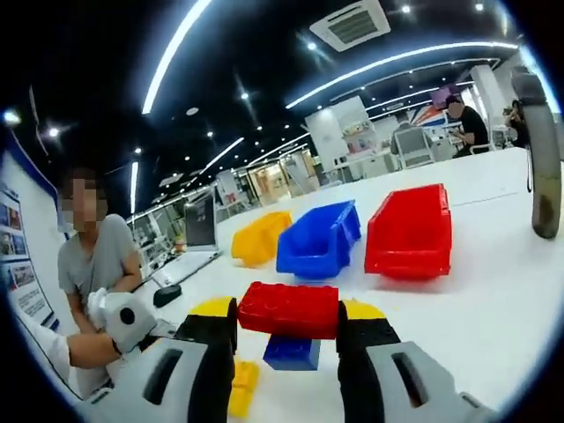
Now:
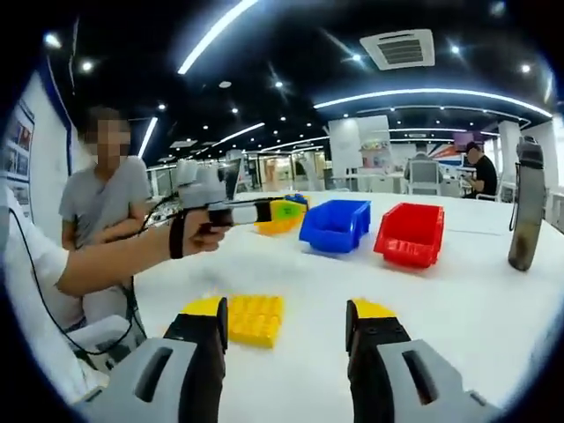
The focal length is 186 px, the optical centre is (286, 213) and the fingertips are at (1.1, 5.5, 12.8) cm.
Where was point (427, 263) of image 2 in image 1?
[439, 273]
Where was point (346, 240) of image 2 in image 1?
[330, 261]
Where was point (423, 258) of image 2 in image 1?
[432, 269]
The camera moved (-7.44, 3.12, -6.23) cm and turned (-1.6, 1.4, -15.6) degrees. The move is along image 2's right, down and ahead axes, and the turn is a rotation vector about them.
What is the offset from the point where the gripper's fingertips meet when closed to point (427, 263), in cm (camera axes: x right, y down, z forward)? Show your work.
Match in image 1: (439, 273)
Lens distortion: too large to triangulate
Depth ~ 21.8 cm
Right of the camera ~ 21.9 cm
Down from the camera ~ 7.7 cm
From the fingertips = (right, down, depth) - fingertips = (21.9, 7.7, 21.8) - (1.1, 5.5, 12.8) = (20.8, 2.2, 9.0) cm
Would the fingertips close on that exact spot? no
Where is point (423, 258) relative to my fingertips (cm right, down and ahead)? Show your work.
Match in image 1: (432, 269)
Lens distortion: too large to triangulate
Depth ~ 22.3 cm
Right of the camera ~ 21.1 cm
Down from the camera ~ 7.0 cm
From the fingertips = (right, down, depth) - fingertips = (21.1, 7.0, 22.3) - (1.1, 5.5, 12.8) = (20.0, 1.5, 9.5) cm
Would the fingertips close on that exact spot? no
